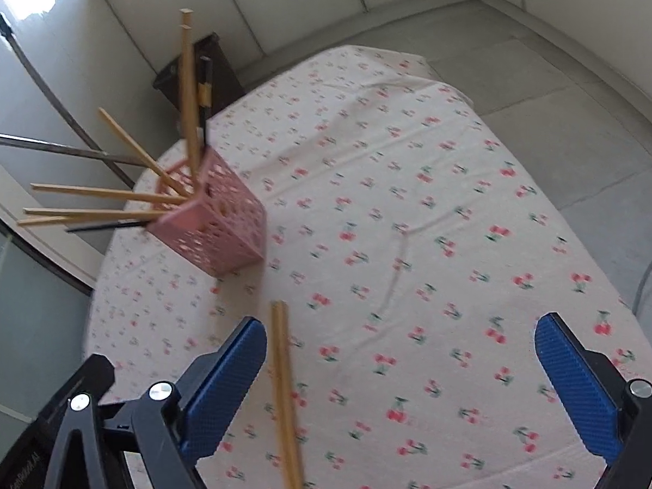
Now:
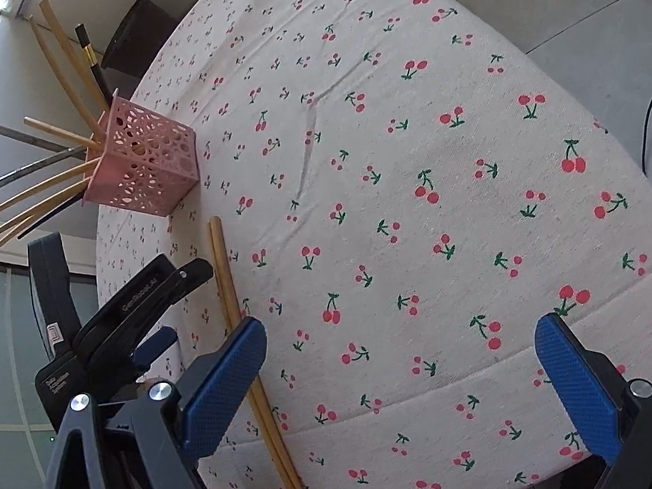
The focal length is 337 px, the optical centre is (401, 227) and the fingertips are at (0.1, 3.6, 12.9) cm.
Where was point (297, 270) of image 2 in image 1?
[368, 372]
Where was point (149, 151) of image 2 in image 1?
[229, 214]
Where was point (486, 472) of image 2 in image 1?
out of view
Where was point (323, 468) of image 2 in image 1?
out of view
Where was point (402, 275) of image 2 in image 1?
[467, 392]
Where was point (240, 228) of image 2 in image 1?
[311, 321]
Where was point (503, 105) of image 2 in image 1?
[561, 278]
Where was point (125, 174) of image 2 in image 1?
[201, 227]
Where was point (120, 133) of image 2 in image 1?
[211, 186]
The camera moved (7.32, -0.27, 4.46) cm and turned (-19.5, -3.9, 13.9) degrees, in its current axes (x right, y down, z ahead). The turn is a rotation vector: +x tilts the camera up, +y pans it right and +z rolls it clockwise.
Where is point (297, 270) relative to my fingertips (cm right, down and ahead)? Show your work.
In image 1: (368, 372)
Lens distortion: small
Without the rotation = (368, 372) rotated by (19.5, 3.9, -13.9) degrees = (412, 251)
Parallax in x = 412 - 297 = 115 px
Pixels from centre = 412 - 401 = 11 px
Depth = (focal length · move right - pixels from centre · move ahead) / parallax = (337 · 7.32 - 11 · 4.46) / 115 = (2466.84 - 49.06) / 115 = 2417.78 / 115 = 21.0 cm
Right of the camera ≈ -6.7 cm
Down from the camera ≈ 2.8 cm
Offset = (right, down, depth) - fingertips = (-6.7, 2.8, 21.0) - (0.1, 3.6, 12.9) = (-6.8, -0.8, 8.1) cm
Between the fingers? no
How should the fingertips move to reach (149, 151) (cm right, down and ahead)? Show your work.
In image 1: (229, 214)
Lens distortion: too large to triangulate
Estimated depth ≈ 22.2 cm
Right of the camera ≈ -21.4 cm
Down from the camera ≈ -6.4 cm
Offset = (right, down, depth) - fingertips = (-21.4, -6.4, 22.2) - (0.1, 3.6, 12.9) = (-21.5, -10.0, 9.3) cm
Between the fingers? no
